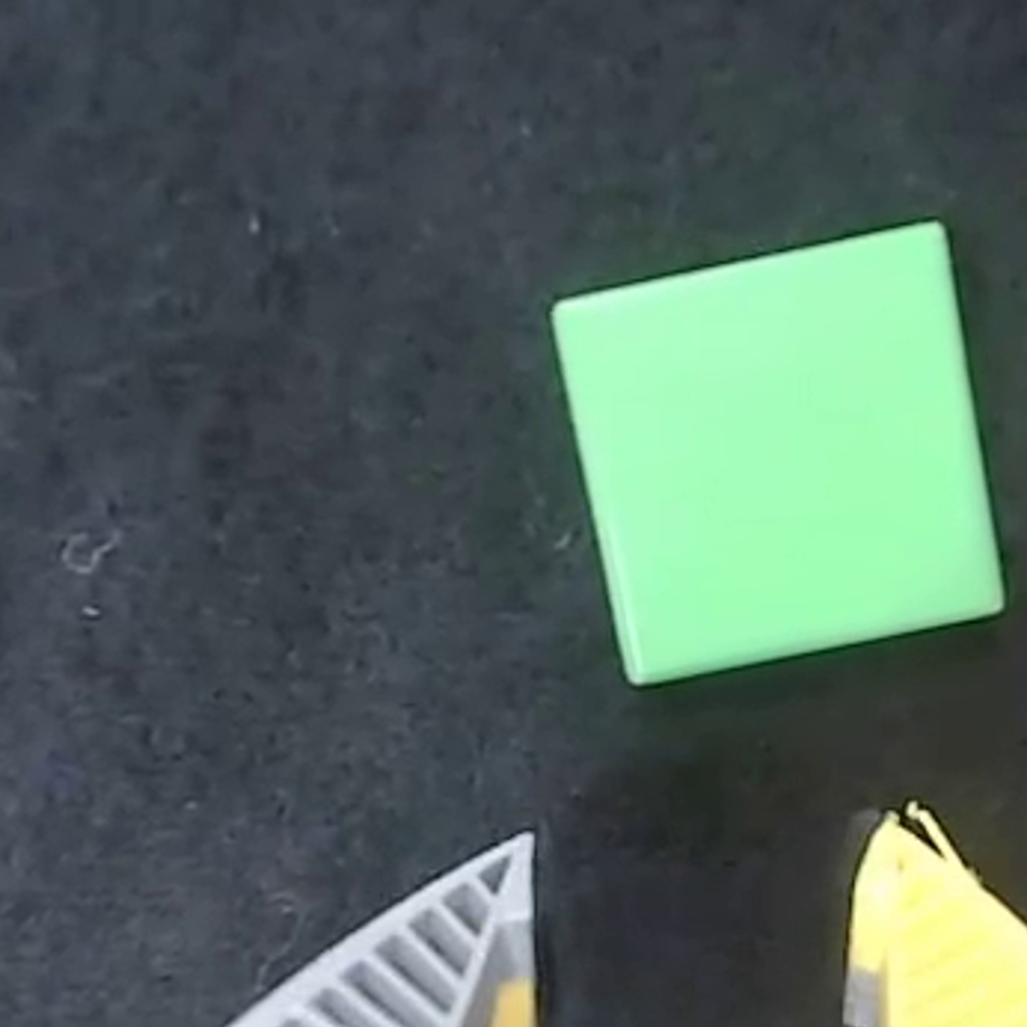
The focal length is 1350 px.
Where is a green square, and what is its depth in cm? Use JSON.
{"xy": [779, 452], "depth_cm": 12.0}
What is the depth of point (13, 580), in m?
0.131
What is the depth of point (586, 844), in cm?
13.7
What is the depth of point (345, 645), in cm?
13.3
